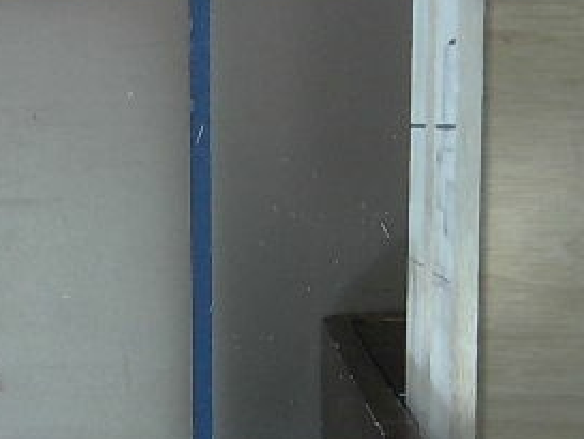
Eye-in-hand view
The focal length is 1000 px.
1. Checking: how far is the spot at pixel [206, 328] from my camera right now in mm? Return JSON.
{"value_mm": 483}
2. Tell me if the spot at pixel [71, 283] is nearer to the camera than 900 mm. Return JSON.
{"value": true}
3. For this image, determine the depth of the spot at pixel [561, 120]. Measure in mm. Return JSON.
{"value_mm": 357}
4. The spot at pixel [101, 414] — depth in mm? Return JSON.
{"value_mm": 484}
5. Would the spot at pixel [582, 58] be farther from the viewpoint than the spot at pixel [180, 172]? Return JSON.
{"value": false}
